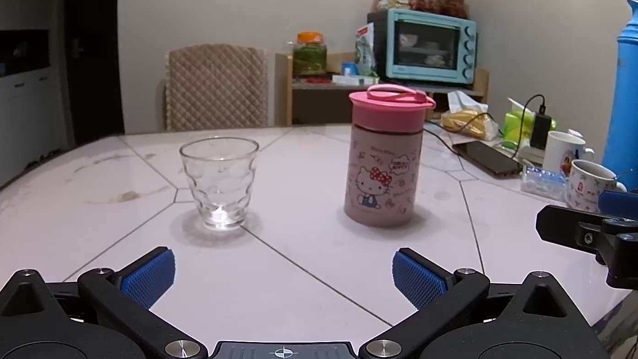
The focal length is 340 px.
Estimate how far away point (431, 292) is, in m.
0.102
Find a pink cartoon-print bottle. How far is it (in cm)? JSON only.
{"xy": [383, 176], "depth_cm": 35.2}
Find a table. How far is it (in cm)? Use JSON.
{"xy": [282, 267], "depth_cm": 30.5}
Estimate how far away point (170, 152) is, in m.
0.624
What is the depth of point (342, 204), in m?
0.427
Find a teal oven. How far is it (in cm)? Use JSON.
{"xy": [424, 52], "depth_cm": 129.9}
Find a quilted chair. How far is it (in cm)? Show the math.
Pixel: (216, 87)
Endpoints: (165, 87), (268, 87)
Apparent span = 268 - 165 = 103 px
Physical span ≈ 42.3 cm
Depth = focal length · physical span / apparent span = 340 · 42.3 / 103 = 139.6 cm
